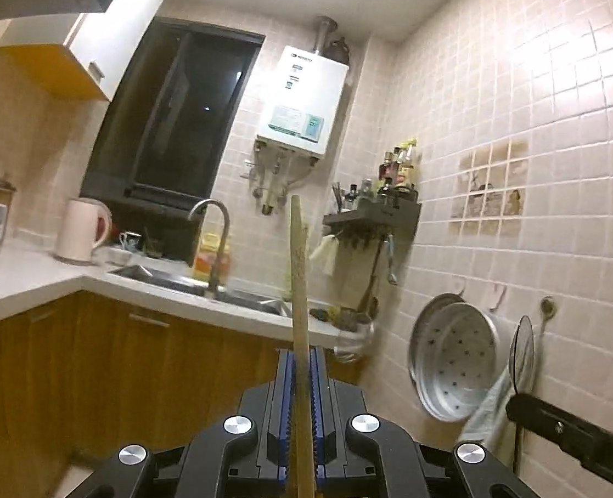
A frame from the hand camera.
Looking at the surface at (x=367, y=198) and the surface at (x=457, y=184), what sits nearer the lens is the surface at (x=457, y=184).
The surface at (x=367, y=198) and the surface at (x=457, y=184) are 31.5 centimetres apart.
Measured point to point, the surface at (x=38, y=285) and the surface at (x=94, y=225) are 48.5 centimetres apart.
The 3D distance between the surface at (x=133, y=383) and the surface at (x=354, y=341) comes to 79.5 centimetres.
